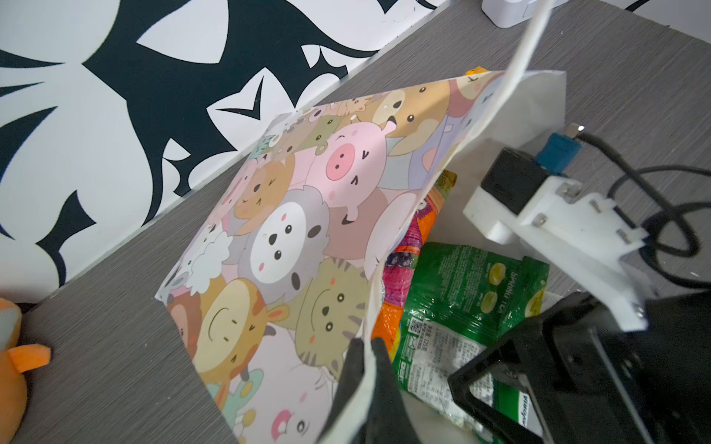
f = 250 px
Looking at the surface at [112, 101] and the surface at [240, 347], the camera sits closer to the surface at [240, 347].
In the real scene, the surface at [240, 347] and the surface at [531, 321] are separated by 0.162m, point to point.
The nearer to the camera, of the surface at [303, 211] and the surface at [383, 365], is the surface at [383, 365].
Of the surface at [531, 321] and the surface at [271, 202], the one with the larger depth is the surface at [271, 202].
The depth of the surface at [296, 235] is 0.171m.
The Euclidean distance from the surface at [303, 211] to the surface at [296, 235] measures 0.017m.
